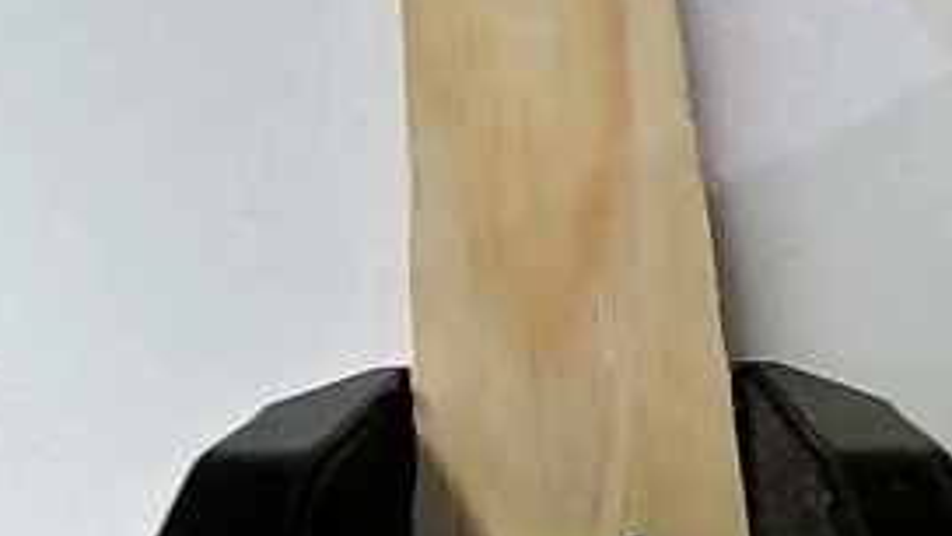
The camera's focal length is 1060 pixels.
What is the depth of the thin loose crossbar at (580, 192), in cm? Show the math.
True size ~ 2.8 cm
Endpoints: (411, 203), (705, 184)
Size in pixels = sqrt((705 - 411)**2 + (203 - 184)**2) = 295 px
Depth = focal length * true size / size in pixels = 1060 * 2.8 / 295 = 10.1 cm
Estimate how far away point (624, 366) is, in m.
0.09
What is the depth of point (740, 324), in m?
0.11
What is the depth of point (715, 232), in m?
0.12
